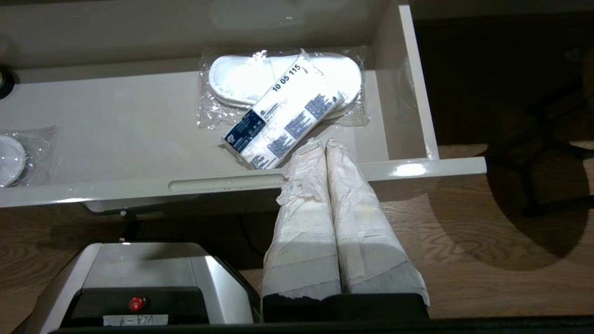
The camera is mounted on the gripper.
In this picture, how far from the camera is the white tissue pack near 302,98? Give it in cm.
That's 48.6cm.

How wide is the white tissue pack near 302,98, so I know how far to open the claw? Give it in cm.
Around 9.6cm, I'd say.

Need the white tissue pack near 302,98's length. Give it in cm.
19.0cm or so.

